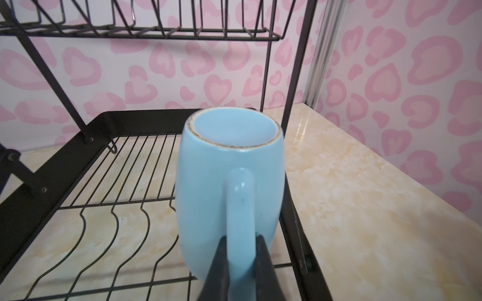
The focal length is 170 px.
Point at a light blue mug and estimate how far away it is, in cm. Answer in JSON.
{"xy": [230, 173], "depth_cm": 8.3}
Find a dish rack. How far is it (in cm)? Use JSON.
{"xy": [111, 140], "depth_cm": 31.7}
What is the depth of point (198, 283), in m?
0.16
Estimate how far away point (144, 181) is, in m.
0.27
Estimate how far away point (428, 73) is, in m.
0.30
